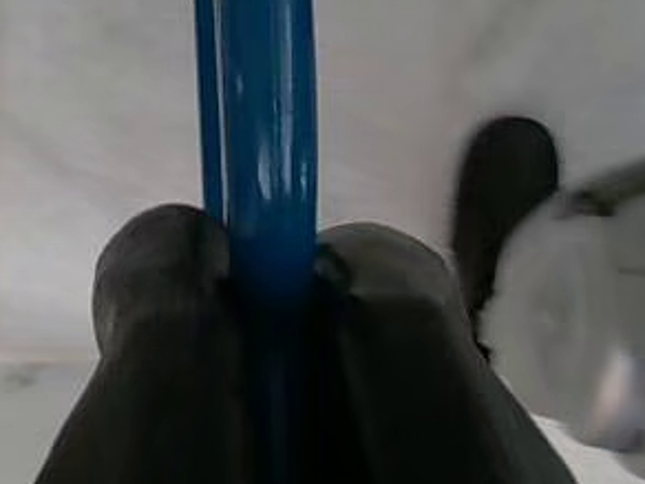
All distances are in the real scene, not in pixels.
The distance separating the point at (577, 286) and the point at (272, 120) is roughly 25.4 centimetres.
Out of the point at (272, 120) and the point at (577, 286), closest to the camera is the point at (272, 120).
By my estimate, the point at (286, 230) is 8.0 centimetres from the camera.
Going straight from the point at (361, 195) to the point at (286, 230) covers 55.8 centimetres.
In terms of distance to the camera, between the point at (268, 155) and the point at (361, 195) the larger belongs to the point at (361, 195).
The point at (129, 69) sits 61.7 centimetres from the camera.
The real-world distance between the point at (268, 155) and the point at (129, 69) is approximately 56.5 centimetres.
